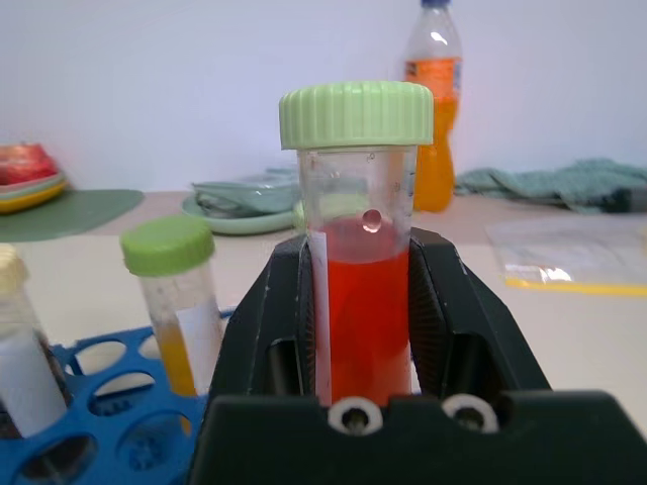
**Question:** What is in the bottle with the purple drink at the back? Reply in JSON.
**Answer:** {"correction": "The drink in the bottle at the back is orange, not purple."}

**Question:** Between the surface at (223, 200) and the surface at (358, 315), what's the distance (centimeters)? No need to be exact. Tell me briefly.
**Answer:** It's about 41 cm.

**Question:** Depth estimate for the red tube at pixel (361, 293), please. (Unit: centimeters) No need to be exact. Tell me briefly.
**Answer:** Looks like 8 cm.

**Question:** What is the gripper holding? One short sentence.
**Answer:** It is holding a clear tube of red liquid with a pale green cap.

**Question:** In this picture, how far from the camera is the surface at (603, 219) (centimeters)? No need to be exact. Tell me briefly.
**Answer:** Maybe 43 cm.

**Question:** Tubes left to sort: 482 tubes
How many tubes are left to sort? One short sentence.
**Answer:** There are 482 tubes left to sort.

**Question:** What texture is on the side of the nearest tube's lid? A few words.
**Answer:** Fine vertical ridges

